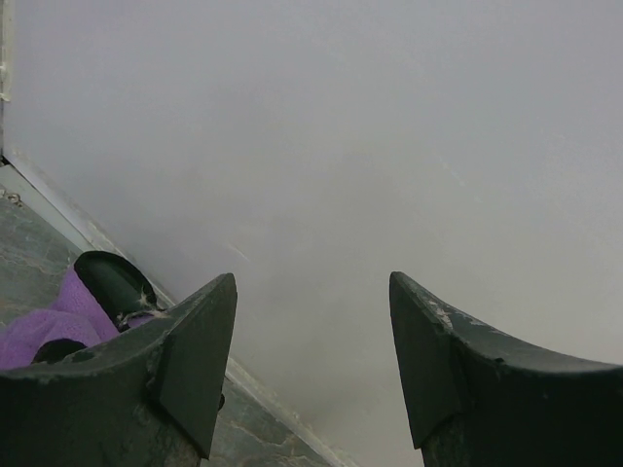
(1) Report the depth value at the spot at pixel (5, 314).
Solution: 31.4 cm
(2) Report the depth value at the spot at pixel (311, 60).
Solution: 21.4 cm
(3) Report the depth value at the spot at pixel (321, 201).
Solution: 25.4 cm
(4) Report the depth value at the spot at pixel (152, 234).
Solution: 34.9 cm
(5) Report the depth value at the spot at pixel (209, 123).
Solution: 26.2 cm
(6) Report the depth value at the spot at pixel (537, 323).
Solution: 23.2 cm
